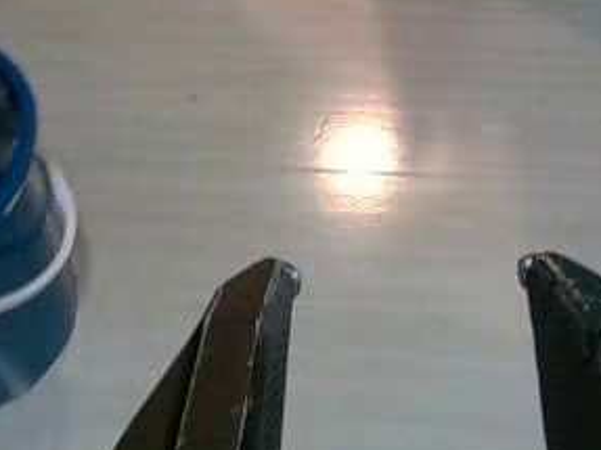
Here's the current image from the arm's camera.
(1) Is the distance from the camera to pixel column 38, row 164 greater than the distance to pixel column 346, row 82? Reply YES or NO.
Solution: NO.
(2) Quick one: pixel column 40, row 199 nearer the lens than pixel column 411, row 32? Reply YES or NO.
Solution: YES.
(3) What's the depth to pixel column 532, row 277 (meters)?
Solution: About 0.118m.
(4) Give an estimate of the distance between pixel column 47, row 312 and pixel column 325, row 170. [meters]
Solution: About 0.359m.
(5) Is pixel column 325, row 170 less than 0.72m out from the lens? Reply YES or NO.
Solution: NO.
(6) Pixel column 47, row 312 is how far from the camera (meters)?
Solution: About 0.830m.
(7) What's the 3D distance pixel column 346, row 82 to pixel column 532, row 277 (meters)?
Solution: About 1.011m.
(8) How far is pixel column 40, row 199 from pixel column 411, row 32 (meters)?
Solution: About 0.610m.
